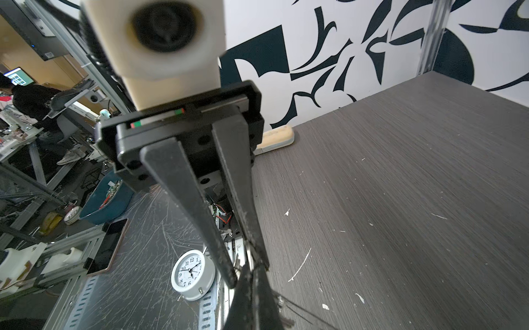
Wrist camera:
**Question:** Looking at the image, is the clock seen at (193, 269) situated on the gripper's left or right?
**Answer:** Left.

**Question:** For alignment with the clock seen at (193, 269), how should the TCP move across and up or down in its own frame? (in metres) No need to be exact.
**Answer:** 0.12 metres left; 0.28 metres down.

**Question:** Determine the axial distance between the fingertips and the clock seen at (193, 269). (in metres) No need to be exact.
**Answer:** 0.20 metres.

